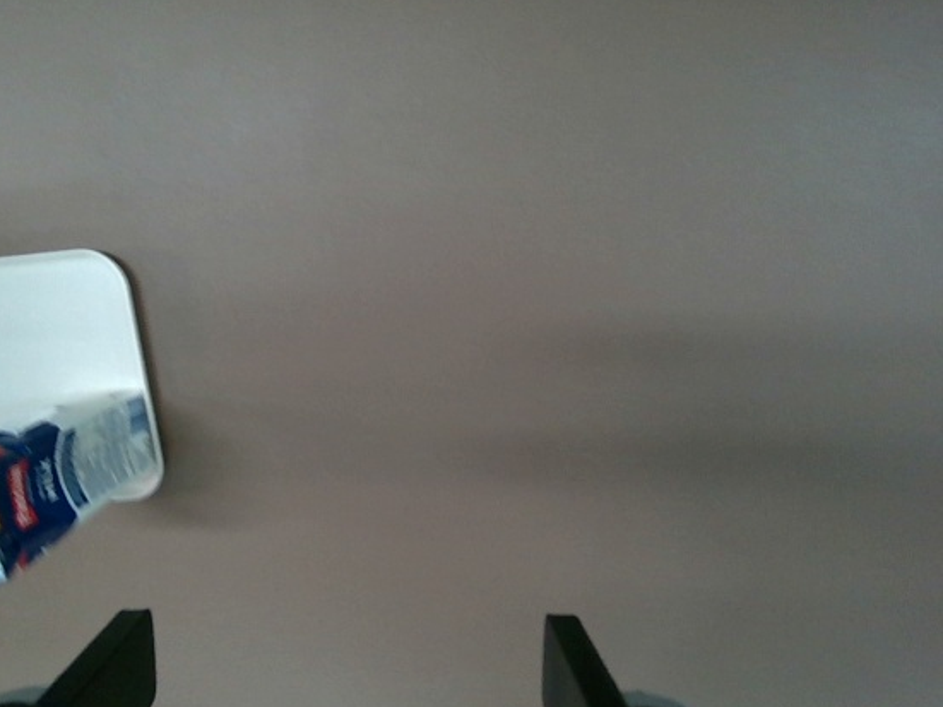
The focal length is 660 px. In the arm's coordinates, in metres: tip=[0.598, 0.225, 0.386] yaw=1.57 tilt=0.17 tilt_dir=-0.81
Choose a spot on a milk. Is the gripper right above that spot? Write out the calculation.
Milk: pixel (21, 490)
Going straight down, the gripper lands at: (440, 352)
Offset right in the image ≈ -0.258 m
Offset up in the image ≈ -0.060 m
Image right, in the arm's axes = (cos(yaw), sin(yaw)) = (cos(1.57), sin(1.57)) = (0.001, 1.000)
Image up, in the arm's axes = (-sin(yaw), cos(yaw)) = (-1.000, 0.001)
Move = offset right * image right + offset up * image up = -0.258 * (0.001, 1.000) + (-0.060) * (-1.000, 0.001) = (0.060, -0.258) m
New position = tip + move = (0.598, 0.225) + (0.060, -0.258) = (0.658, -0.033) m
Length of the move = sqrt(0.060^2 + (-0.258)^2) = 0.265 m
Lined up (within 0.02 m)? 0.265 >= 0.02, so no
